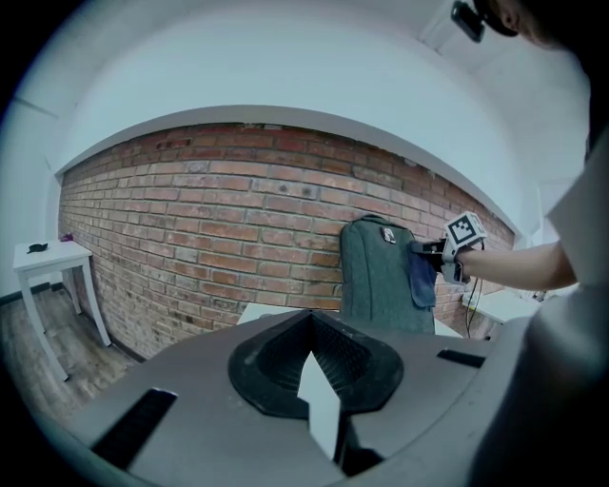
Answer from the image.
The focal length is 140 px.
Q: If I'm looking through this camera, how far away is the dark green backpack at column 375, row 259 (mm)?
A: Somewhere near 349 mm.
